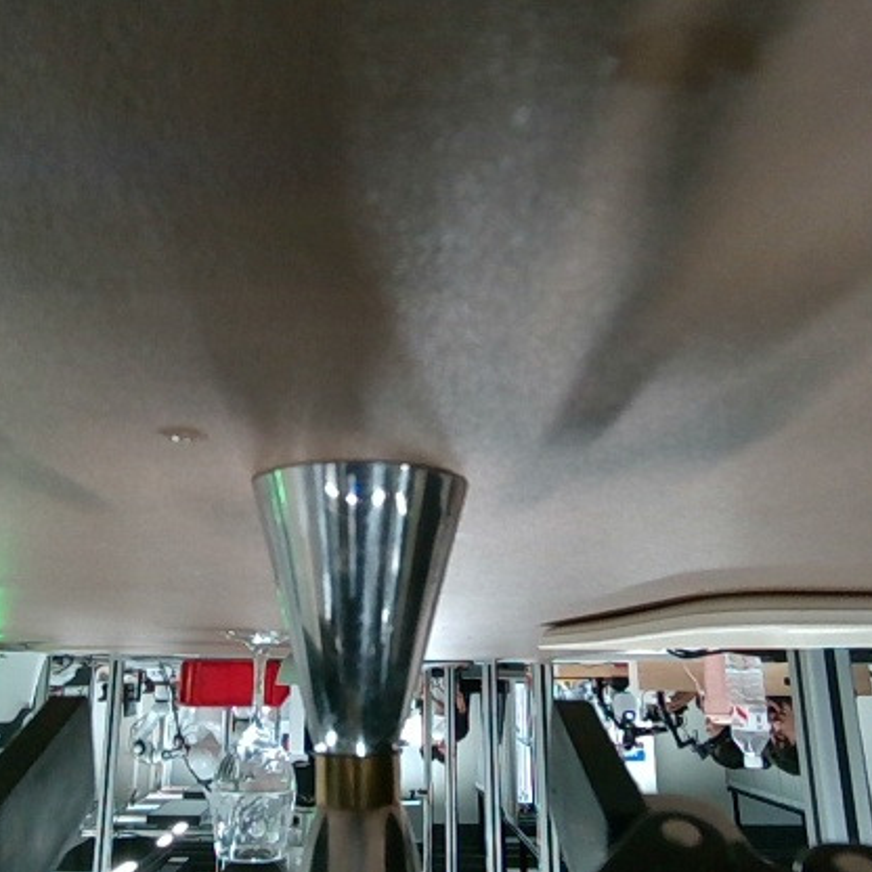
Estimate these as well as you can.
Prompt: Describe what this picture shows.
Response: An upside-down view of a pale tabletop with a shiny metal jigger close to the camera, a stemmed glass and a pale flat object farther back, and a cluttered workspace in the background.

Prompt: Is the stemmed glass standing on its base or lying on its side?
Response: It is standing on its base, though the picture itself is upside down.

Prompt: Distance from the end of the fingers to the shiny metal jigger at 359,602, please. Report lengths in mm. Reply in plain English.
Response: 42 millimeters from the fingertips.

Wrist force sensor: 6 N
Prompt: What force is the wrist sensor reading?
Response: The wrist force sensor reads 6 N.

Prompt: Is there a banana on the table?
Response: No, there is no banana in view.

